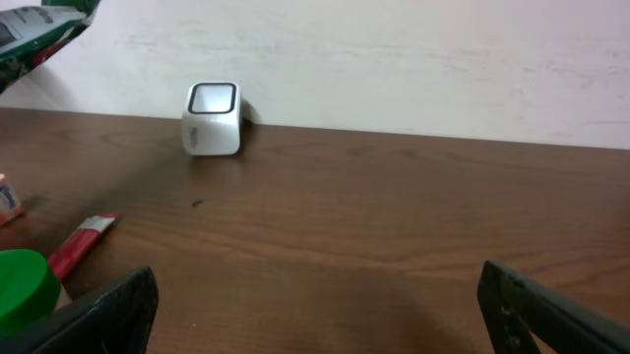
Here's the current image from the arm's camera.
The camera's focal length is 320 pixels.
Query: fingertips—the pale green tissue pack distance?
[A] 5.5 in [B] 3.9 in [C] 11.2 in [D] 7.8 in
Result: C
